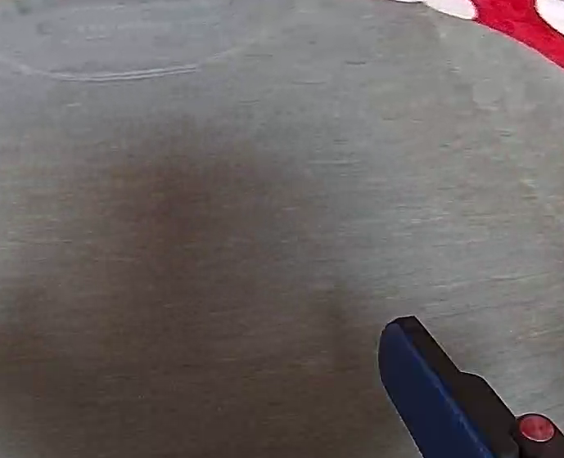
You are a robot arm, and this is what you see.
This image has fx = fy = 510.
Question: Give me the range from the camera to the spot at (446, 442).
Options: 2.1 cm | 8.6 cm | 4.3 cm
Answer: 8.6 cm

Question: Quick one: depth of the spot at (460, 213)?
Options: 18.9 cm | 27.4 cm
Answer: 18.9 cm

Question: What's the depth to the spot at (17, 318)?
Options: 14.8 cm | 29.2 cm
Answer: 14.8 cm

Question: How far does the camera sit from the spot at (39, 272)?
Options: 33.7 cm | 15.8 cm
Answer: 15.8 cm

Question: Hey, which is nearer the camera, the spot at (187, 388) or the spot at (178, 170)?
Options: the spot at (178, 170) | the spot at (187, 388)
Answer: the spot at (187, 388)

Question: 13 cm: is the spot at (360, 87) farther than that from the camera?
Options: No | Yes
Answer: Yes

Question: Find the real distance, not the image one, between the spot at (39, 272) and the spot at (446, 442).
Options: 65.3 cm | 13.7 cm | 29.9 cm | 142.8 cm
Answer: 13.7 cm

